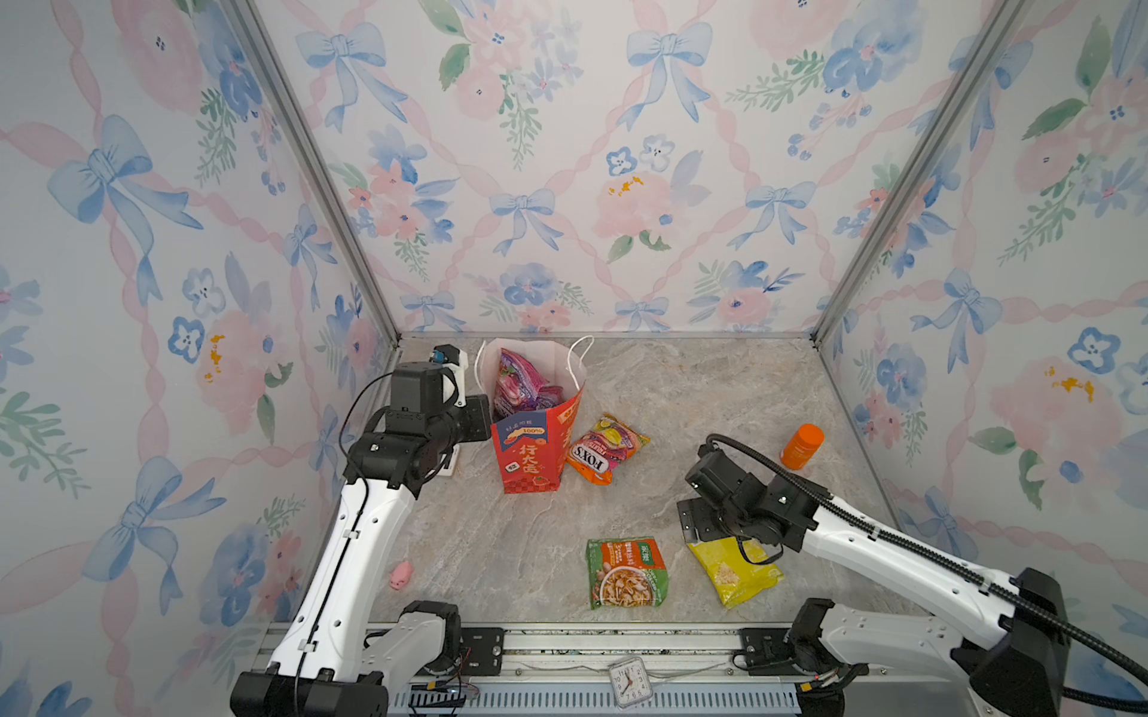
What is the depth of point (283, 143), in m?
0.83
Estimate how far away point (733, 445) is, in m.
0.59
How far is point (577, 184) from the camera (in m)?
0.95
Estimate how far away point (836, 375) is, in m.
1.20
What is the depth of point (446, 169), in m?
0.92
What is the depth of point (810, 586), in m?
0.82
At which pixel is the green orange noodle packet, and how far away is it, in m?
(624, 572), 0.833 m
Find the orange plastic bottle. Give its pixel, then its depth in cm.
(797, 452), 92.8 cm
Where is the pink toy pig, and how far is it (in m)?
(399, 577), 0.815 m
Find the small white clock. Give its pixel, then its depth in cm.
(632, 685), 70.8 cm
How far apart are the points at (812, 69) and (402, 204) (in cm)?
83.6
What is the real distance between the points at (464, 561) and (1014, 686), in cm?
76.6
